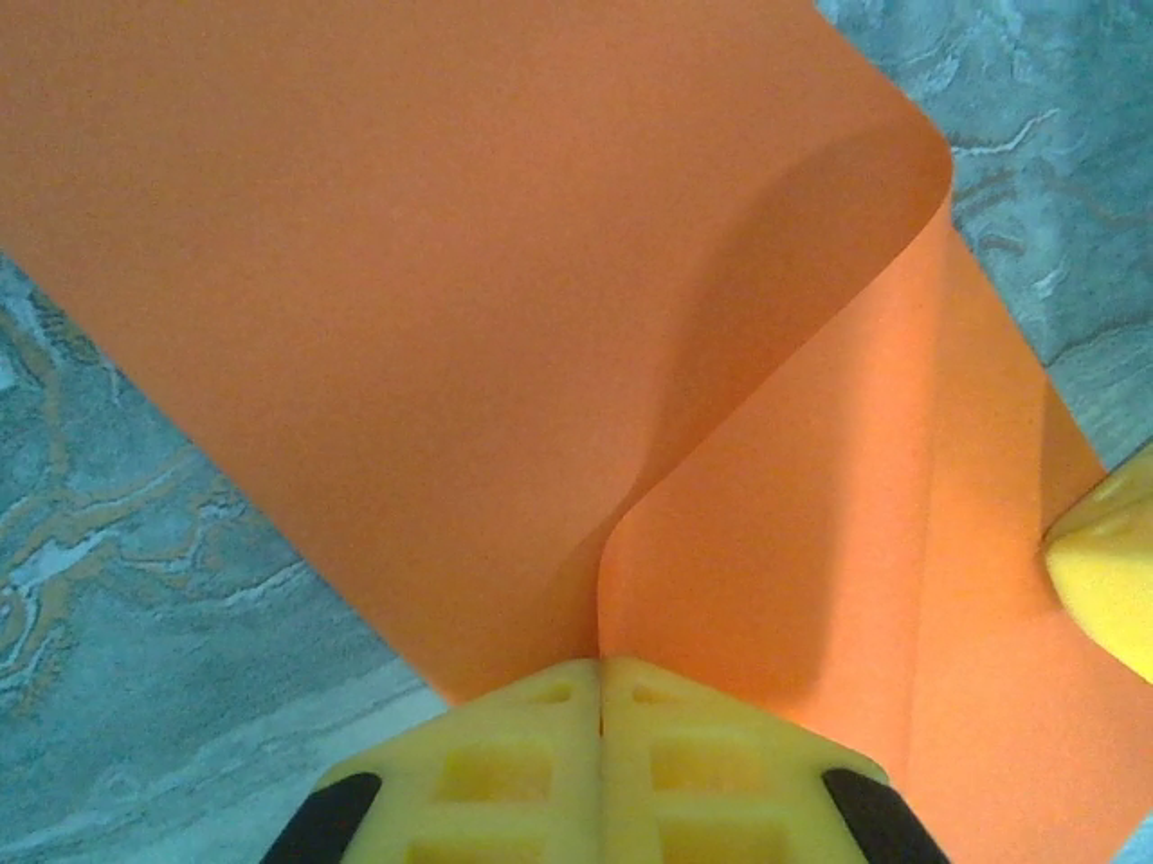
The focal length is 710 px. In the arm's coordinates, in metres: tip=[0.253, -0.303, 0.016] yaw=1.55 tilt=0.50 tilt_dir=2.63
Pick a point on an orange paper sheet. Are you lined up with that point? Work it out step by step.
Orange paper sheet: pixel (550, 305)
Going straight down, the gripper lands at: (592, 694)
Offset right in the image ≈ -0.006 m
Offset up in the image ≈ 0.052 m
Image right, in the arm's axes = (cos(yaw), sin(yaw)) = (cos(1.55), sin(1.55)) = (0.021, 1.000)
Image up, in the arm's axes = (-sin(yaw), cos(yaw)) = (-1.000, 0.021)
Move = offset right * image right + offset up * image up = -0.006 * (0.021, 1.000) + 0.052 * (-1.000, 0.021) = (-0.052, -0.005) m
Goal = tip + move = (0.253, -0.303) + (-0.052, -0.005) = (0.201, -0.308) m
Distance to move = sqrt((-0.052)^2 + (-0.005)^2) = 0.052 m
Lined up (within 0.02 m)? 0.052 >= 0.02, so no
